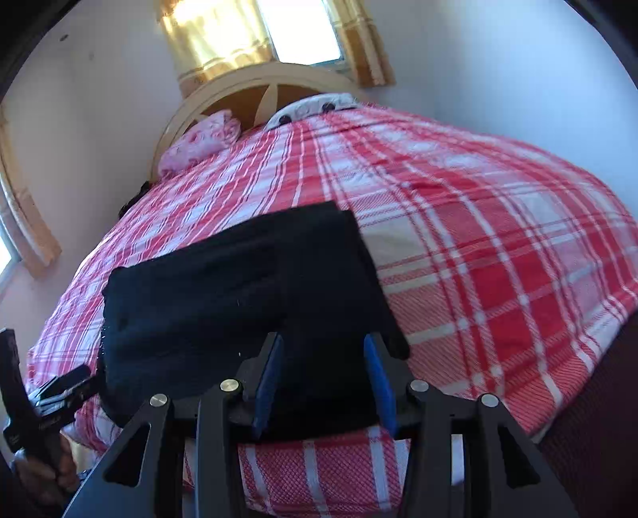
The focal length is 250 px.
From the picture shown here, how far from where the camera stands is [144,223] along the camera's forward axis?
0.605 meters

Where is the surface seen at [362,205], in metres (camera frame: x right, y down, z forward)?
(0.043, -0.071, 0.245)

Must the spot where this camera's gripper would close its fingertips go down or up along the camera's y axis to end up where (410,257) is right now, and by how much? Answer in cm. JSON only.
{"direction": "up", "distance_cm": 4.9}

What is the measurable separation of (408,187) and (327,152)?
38.4cm

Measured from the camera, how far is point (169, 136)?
142.9 centimetres

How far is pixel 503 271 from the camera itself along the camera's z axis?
0.149 m

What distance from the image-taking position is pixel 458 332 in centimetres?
13.8

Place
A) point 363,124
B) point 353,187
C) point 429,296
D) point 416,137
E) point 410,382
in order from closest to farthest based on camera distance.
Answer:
1. point 410,382
2. point 429,296
3. point 353,187
4. point 416,137
5. point 363,124

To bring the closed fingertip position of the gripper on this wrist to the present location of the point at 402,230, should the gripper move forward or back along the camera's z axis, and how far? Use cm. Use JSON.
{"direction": "forward", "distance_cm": 6.9}

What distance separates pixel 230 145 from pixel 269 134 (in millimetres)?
265

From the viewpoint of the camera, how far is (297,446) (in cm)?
13.0

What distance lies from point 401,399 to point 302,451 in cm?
9.9

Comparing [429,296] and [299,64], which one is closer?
[429,296]

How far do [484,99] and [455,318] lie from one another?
174.7 centimetres

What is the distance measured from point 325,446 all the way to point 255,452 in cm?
5.0

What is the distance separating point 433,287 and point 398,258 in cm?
3.6

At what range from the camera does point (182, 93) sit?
1.253 m

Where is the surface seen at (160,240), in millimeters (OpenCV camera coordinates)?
(-358, -76, 456)

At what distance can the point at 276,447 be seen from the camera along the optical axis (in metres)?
0.131

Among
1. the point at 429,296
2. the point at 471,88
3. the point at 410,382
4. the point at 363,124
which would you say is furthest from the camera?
the point at 471,88

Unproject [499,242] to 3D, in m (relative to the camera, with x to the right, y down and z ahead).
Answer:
(0.149, -0.026, 0.165)

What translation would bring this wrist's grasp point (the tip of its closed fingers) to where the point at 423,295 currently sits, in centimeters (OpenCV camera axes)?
(6.9, -2.2, 2.9)

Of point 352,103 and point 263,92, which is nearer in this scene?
point 352,103

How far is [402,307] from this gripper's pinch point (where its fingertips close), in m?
0.062

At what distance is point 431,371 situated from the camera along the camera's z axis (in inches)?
5.11

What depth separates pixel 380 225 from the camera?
21.1 centimetres

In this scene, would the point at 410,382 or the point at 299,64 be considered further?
the point at 299,64
